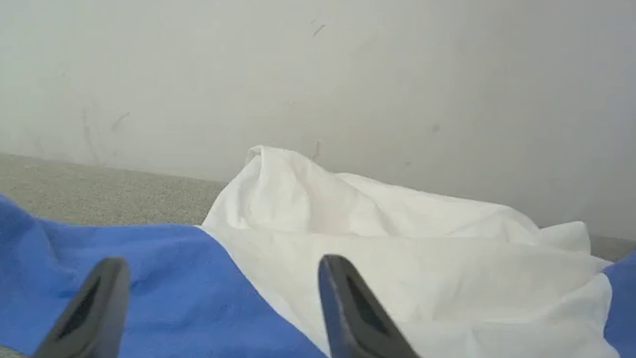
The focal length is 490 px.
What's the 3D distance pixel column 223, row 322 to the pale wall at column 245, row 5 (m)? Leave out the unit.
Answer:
0.356
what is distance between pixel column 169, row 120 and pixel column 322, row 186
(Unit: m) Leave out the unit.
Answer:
0.243
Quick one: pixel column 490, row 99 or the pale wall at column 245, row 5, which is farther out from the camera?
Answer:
pixel column 490, row 99
